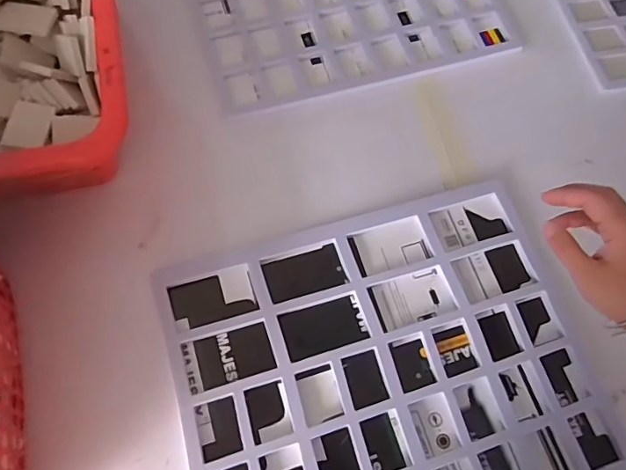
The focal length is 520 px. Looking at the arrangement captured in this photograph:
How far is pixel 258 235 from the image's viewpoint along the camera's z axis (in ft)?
2.071

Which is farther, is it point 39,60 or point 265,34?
point 265,34

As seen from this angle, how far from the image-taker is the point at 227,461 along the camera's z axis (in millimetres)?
501

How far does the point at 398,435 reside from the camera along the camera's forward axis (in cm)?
51.8

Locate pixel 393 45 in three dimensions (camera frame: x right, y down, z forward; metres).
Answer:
(0.110, -0.258, 0.697)

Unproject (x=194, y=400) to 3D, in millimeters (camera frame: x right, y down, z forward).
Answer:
(-118, 165, 522)

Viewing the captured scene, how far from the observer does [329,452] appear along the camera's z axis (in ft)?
1.679

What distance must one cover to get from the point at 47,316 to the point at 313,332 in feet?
0.920

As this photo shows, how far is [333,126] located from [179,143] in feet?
0.634

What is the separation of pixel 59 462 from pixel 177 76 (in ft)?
1.535

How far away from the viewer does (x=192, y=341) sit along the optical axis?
55.4cm

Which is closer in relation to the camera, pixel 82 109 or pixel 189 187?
pixel 82 109

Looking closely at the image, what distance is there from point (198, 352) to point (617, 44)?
706mm

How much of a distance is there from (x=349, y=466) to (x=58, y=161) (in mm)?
404

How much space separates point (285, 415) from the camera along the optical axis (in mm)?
523

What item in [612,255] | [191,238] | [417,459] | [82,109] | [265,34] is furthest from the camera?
[265,34]

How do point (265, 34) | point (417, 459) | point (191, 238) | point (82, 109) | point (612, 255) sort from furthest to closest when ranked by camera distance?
point (265, 34)
point (191, 238)
point (82, 109)
point (417, 459)
point (612, 255)

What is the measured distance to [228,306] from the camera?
0.569m

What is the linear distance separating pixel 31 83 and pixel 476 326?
542mm

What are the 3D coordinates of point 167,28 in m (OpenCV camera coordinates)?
(-0.198, -0.282, 0.714)

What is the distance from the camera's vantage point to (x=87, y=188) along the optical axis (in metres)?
0.597

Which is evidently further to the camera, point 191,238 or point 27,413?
point 191,238

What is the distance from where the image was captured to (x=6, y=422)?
0.466 m
